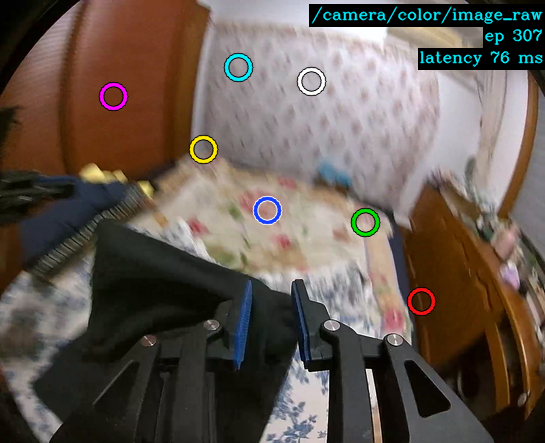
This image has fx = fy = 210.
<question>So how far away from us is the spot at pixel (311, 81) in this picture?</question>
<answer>60.5 inches</answer>
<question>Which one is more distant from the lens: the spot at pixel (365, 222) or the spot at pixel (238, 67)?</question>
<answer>the spot at pixel (238, 67)</answer>
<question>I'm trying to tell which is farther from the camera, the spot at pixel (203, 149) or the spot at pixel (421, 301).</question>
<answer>the spot at pixel (203, 149)</answer>
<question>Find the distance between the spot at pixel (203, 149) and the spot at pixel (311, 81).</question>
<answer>49.1 inches</answer>
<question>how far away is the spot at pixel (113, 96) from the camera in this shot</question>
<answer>27.5 inches</answer>
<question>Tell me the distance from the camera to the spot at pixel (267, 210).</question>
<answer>44.1 inches</answer>
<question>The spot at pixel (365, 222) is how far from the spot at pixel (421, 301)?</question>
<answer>26.2 inches</answer>
